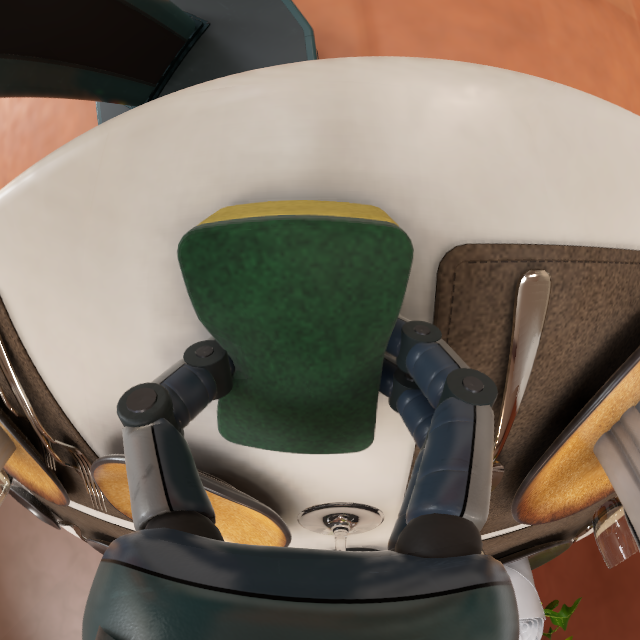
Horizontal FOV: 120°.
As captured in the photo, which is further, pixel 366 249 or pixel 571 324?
pixel 571 324

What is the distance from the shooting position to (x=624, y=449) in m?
0.133

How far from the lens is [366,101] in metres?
0.083

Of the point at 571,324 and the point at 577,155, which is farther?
the point at 571,324

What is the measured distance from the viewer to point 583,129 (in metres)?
0.075

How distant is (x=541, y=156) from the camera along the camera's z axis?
85 millimetres

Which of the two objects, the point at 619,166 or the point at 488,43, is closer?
the point at 619,166

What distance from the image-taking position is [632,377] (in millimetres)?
124

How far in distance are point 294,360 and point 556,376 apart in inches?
5.84

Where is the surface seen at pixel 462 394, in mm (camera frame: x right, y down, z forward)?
(35, 18, 68)

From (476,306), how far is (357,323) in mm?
61

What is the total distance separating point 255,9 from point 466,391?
2.348 feet

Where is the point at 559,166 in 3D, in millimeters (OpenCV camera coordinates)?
(97, -62, 85)

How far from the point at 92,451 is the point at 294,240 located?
0.870 feet

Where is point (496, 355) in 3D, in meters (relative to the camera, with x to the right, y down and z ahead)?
(0.084, 0.017, 0.128)

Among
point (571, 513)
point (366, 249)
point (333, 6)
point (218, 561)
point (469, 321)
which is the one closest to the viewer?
point (218, 561)

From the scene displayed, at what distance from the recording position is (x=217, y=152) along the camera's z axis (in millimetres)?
93

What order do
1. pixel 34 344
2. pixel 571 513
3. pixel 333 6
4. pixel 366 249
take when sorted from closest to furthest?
pixel 366 249, pixel 34 344, pixel 571 513, pixel 333 6

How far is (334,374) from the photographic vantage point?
0.320ft

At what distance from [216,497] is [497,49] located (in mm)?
1140

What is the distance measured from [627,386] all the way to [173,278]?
28.2cm

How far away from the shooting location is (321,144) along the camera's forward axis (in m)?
0.091

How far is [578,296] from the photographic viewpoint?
0.360 ft
